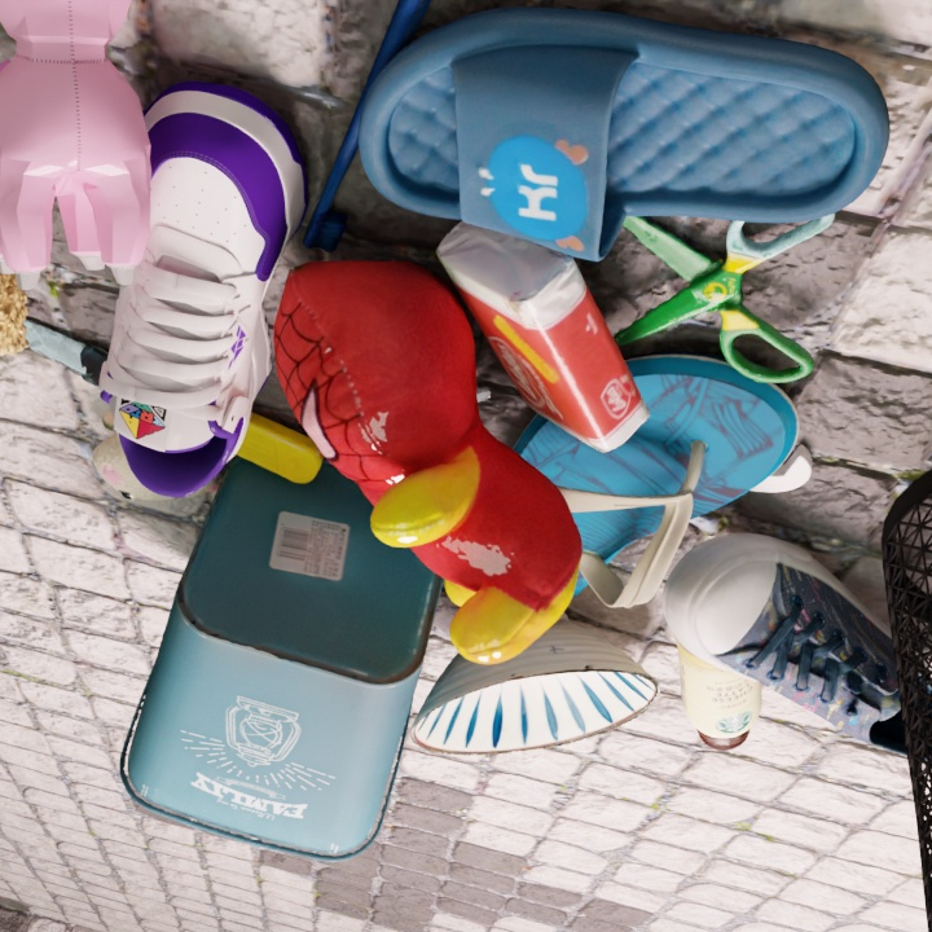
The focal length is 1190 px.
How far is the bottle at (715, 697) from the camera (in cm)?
82.5
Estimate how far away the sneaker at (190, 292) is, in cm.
59.3
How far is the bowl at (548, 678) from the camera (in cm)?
84.5
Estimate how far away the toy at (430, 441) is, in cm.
59.9
